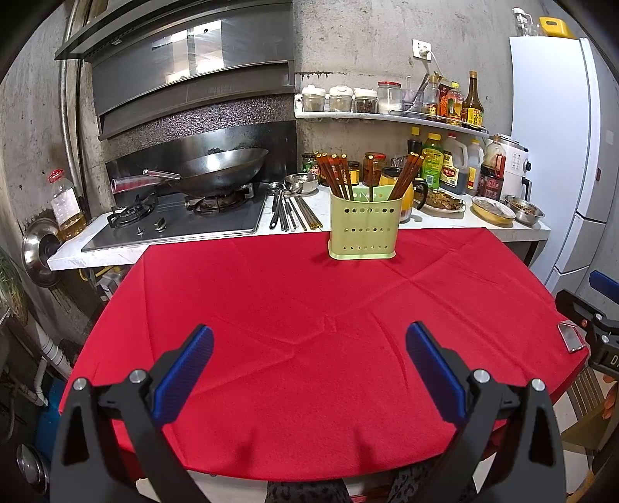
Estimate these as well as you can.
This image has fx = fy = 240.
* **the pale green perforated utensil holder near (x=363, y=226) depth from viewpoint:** 439 mm
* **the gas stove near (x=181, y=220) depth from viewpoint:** 663 mm
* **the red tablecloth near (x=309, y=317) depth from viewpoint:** 360 mm
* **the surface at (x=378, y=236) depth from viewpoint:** 453 mm
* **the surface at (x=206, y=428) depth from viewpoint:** 212 mm
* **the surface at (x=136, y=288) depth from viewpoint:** 412 mm
